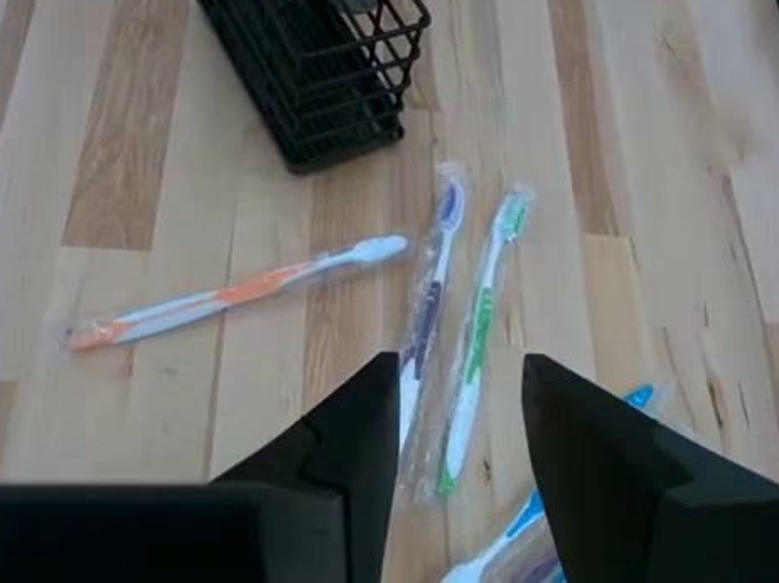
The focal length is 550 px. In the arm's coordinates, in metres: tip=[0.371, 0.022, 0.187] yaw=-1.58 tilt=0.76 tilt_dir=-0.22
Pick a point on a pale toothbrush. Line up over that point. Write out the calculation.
Pale toothbrush: at (452, 204)
Where the gripper would land: (356, 451)
Gap right in the picture ≈ 0.053 m
Gap up in the picture ≈ 0.148 m
Picture right, in the arm's axes = (cos(yaw), sin(yaw)) = (cos(-1.58), sin(-1.58)) = (-0.009, -1.000)
Picture up, in the arm's axes = (-sin(yaw), cos(yaw)) = (1.000, -0.009)
Move = gap right × picture right + gap up × picture up = 0.053 × (-0.009, -1.000) + 0.148 × (1.000, -0.009) = (0.148, -0.054) m
Target = tip + move = (0.371, 0.022) + (0.148, -0.054) = (0.519, -0.032) m
Length of the move = √(0.148² + (-0.054)²) = 0.158 m
Lined up already (within 0.02 m)? 0.158 ≥ 0.02, so no
